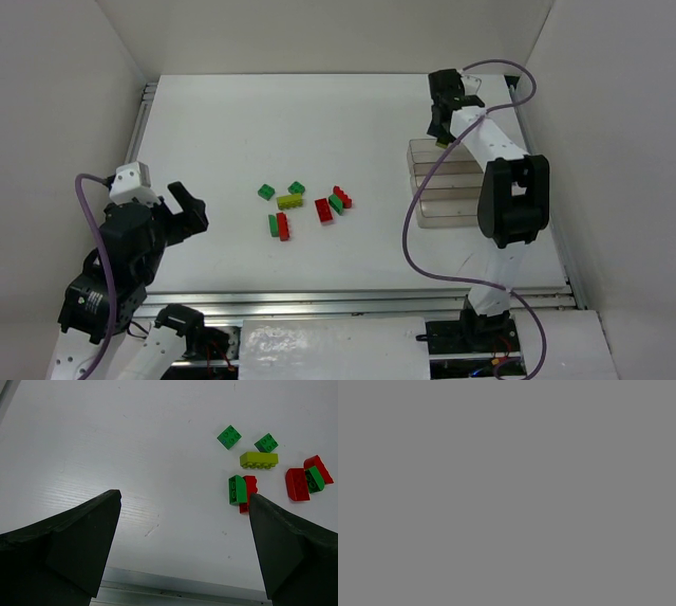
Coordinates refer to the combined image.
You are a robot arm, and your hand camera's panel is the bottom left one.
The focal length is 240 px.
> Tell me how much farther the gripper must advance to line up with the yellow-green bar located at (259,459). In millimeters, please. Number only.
205
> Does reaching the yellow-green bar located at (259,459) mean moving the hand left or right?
right
